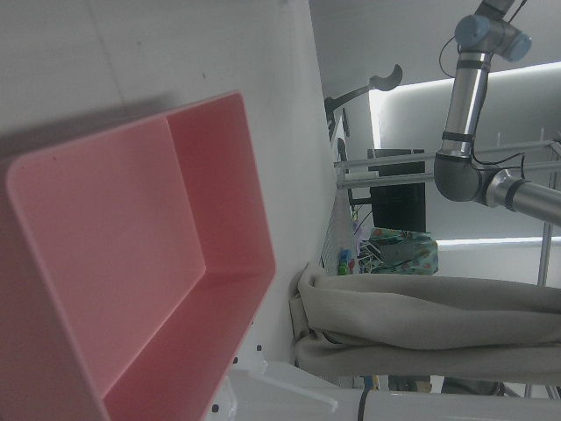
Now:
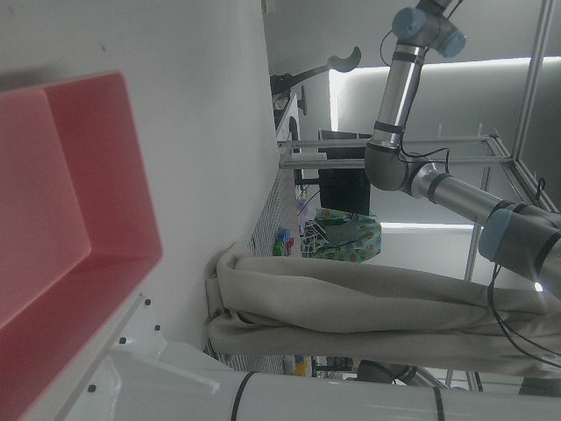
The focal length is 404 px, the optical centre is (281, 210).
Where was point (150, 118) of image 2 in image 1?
hidden
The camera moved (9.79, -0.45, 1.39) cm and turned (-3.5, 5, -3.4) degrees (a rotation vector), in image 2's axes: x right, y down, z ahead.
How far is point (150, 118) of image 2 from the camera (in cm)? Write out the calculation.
Match in image 1: hidden, so can't triangulate
Depth ≈ 60.8 cm
